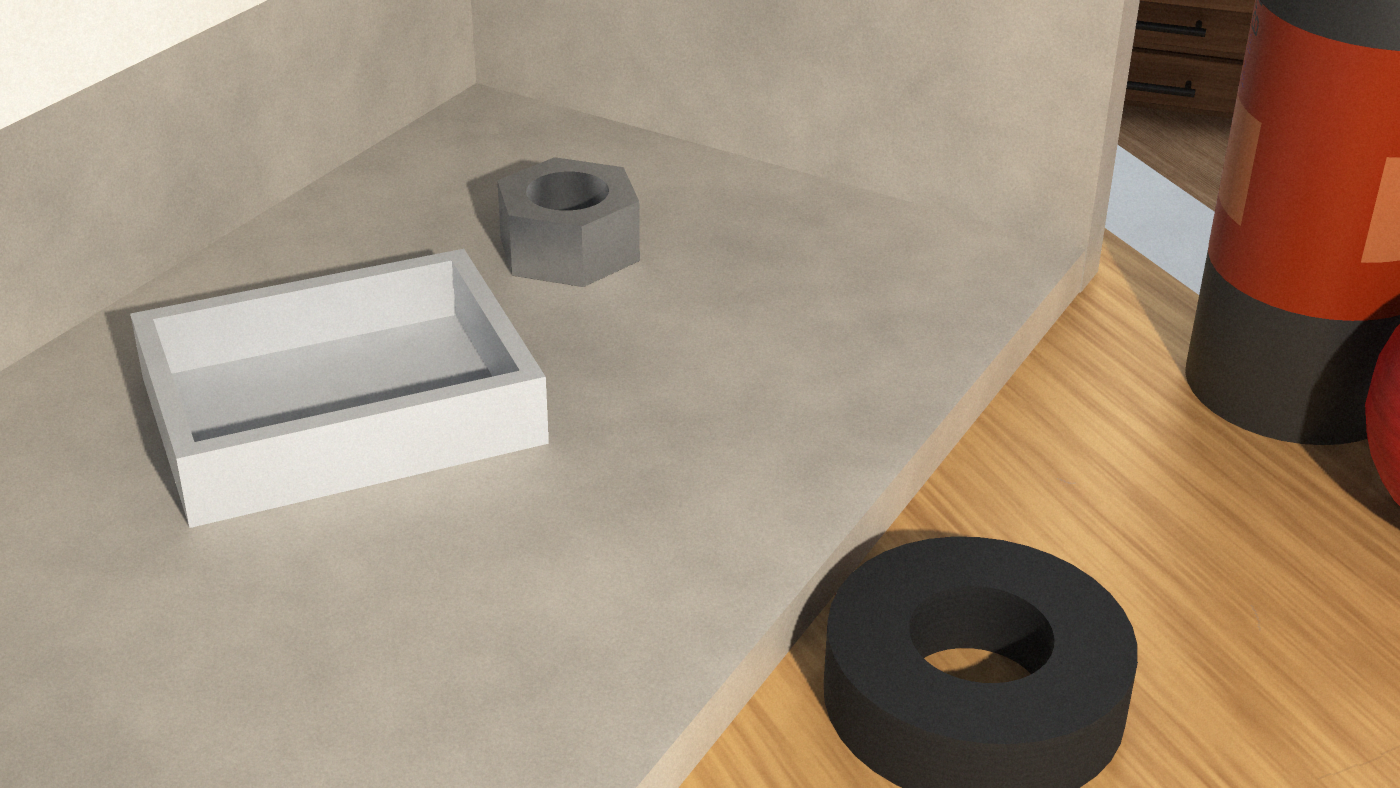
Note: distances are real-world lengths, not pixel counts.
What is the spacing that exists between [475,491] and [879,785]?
0.126m

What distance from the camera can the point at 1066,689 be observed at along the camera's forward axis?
15.32 inches

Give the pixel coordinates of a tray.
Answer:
[332, 369]

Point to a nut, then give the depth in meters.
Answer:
(570, 234), 0.523 meters

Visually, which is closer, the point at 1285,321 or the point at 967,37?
the point at 1285,321

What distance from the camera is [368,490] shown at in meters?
0.451

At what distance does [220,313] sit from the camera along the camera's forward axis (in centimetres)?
48.4

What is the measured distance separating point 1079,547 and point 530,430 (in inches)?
5.58

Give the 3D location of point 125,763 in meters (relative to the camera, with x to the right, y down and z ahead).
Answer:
(-0.118, 0.076, 0.374)

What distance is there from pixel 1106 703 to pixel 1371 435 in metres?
0.118

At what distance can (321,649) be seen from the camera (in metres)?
0.403

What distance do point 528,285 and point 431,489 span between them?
0.100 m

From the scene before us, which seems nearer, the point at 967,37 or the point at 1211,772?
the point at 1211,772

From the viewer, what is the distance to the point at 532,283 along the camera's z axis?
21.02 inches

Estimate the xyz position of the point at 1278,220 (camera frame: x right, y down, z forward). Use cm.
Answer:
(14.8, -4.5, 46.8)

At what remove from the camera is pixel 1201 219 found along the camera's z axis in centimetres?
60.7

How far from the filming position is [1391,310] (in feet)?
1.555

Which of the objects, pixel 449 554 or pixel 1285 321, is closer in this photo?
pixel 449 554

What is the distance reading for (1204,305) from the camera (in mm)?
505
